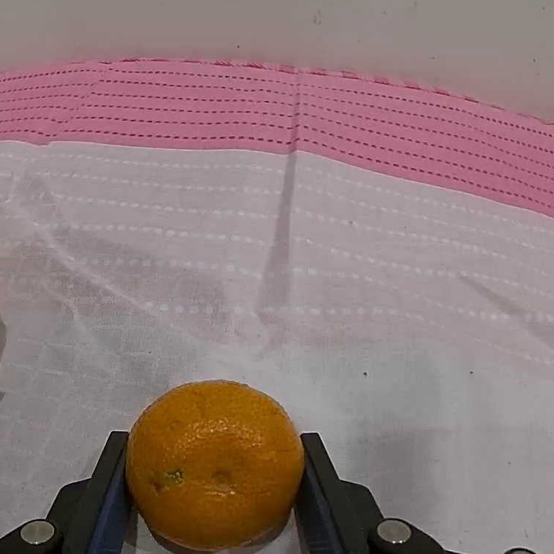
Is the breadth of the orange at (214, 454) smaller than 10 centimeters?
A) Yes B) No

A

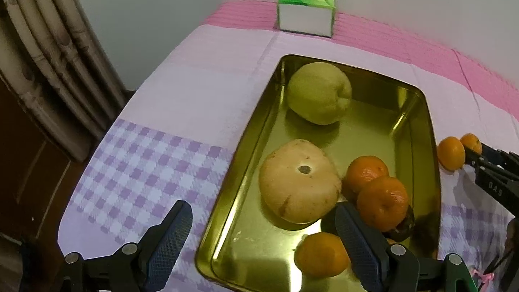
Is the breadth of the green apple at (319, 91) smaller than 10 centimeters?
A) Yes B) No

A

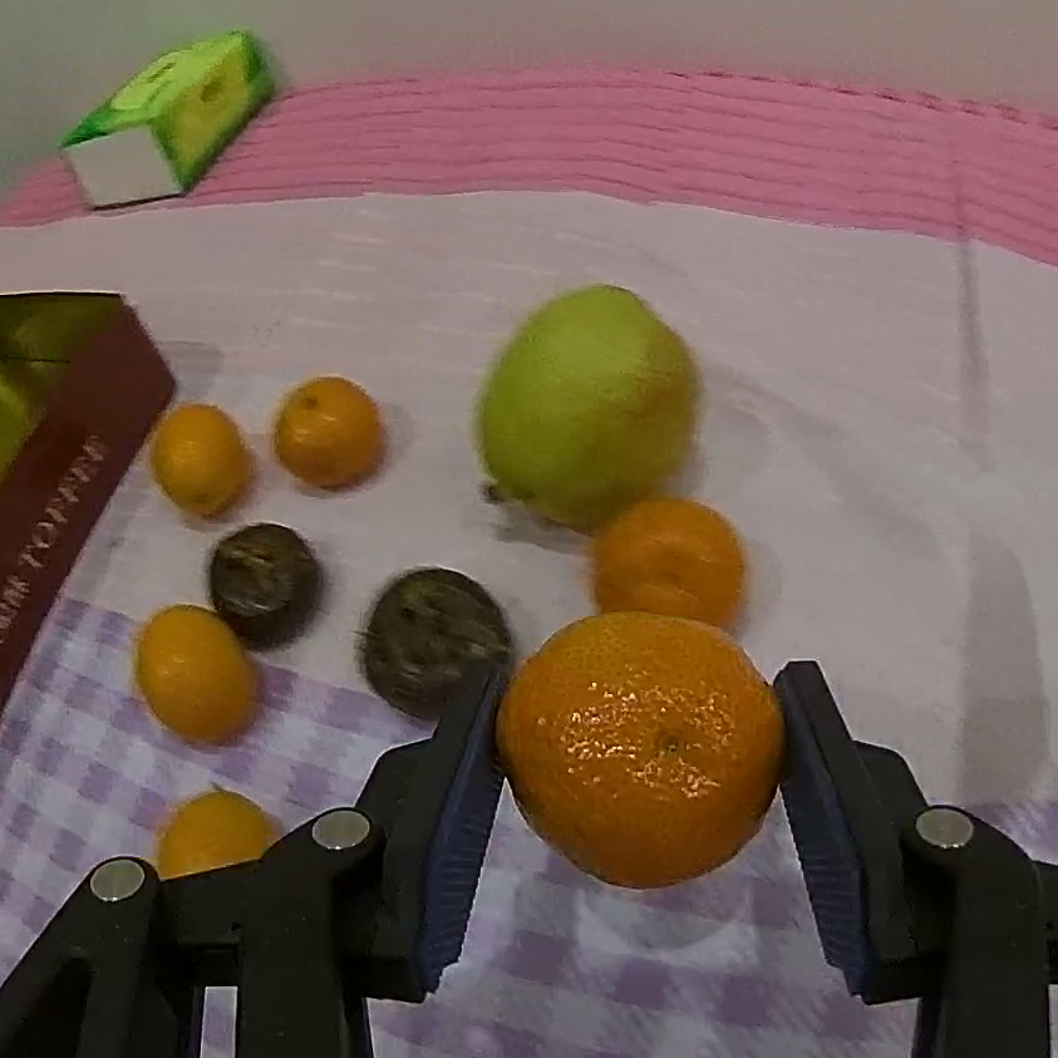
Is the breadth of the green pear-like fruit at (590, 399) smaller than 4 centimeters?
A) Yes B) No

B

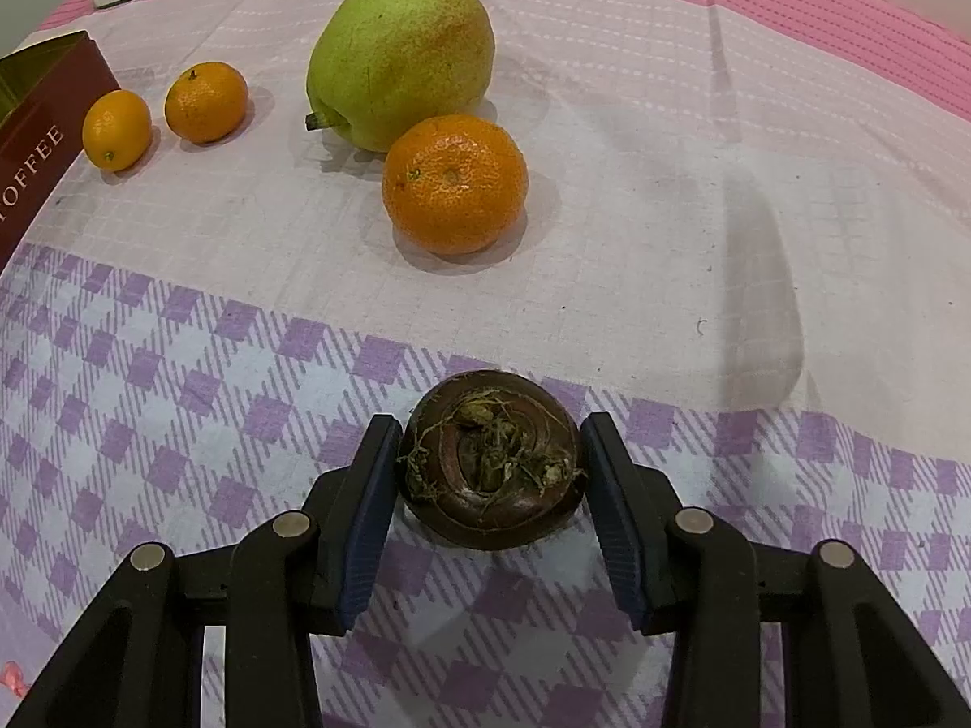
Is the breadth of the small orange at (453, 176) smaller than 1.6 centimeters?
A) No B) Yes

A

